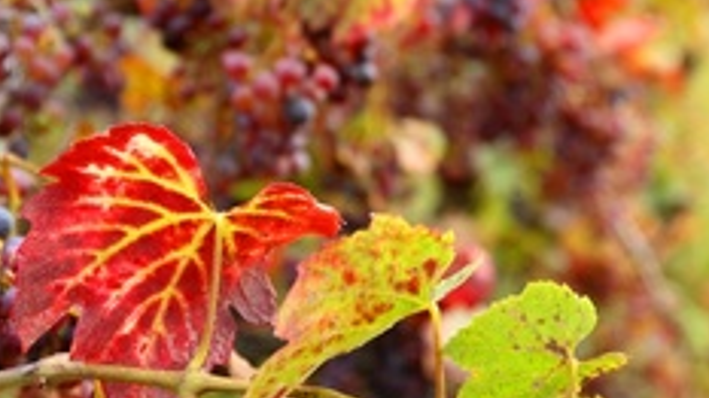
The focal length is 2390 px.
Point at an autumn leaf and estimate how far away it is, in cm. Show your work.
Pixel: (150, 253)
Edge pixels: (19, 259), (336, 229)
Size in pixels = √((336 − 19)² + (259 − 229)²) = 318 px
True size ≈ 11.2 cm
Distance = focal length × true size ÷ size in pixels = 2390 × 11.2 ÷ 318 = 84.2 cm
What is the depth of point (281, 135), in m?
1.297
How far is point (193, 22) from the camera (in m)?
1.290
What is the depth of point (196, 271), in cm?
86.2
